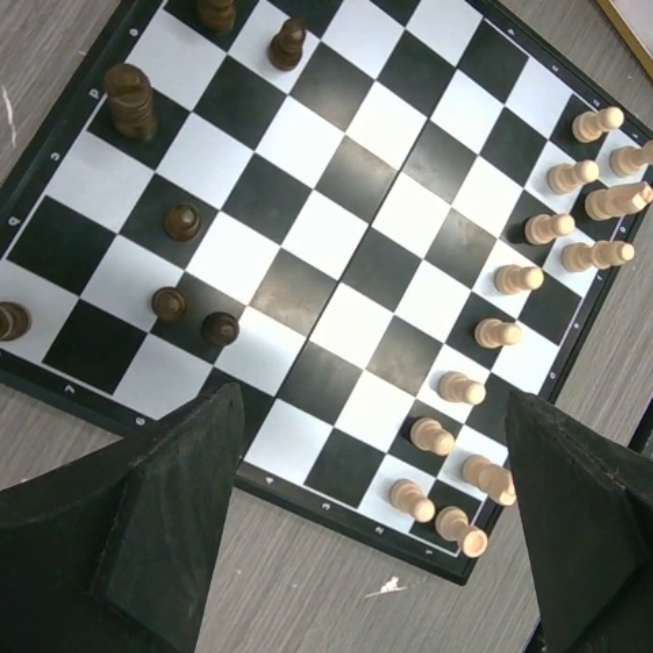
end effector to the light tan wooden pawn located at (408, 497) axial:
40 mm
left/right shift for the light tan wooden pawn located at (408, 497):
16 mm to the right
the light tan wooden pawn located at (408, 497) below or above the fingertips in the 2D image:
below
